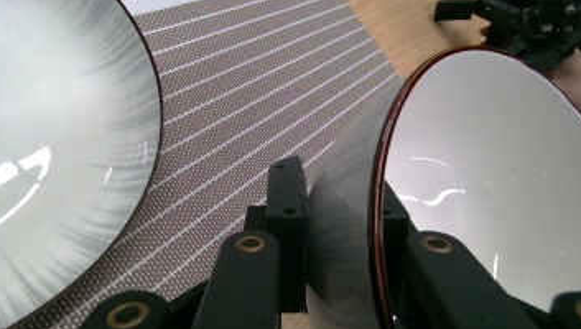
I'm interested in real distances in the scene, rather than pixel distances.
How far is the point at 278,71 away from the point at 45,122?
14.2 centimetres

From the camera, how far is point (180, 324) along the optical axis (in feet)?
0.213

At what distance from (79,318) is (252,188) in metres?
0.100

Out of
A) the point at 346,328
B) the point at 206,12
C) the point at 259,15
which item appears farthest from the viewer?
the point at 259,15

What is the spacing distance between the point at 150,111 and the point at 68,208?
5.2cm

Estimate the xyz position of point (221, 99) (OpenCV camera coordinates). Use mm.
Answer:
(-41, -38, 211)

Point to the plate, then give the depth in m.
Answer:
(32, 143), 0.146 m

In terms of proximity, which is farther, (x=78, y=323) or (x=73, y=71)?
(x=73, y=71)

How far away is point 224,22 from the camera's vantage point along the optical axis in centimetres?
23.3

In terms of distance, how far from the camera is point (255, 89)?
22.7 centimetres

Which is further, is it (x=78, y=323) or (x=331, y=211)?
(x=78, y=323)

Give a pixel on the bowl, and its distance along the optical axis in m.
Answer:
(499,185), 0.167 m

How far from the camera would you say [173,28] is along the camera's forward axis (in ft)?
0.688

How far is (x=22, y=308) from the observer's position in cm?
11.1

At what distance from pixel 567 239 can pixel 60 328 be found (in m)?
0.210

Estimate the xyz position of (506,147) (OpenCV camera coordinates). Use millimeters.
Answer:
(97, -8, 160)

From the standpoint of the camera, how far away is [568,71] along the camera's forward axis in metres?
0.342

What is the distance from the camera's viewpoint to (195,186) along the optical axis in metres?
0.183

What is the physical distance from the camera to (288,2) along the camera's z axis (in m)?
0.276
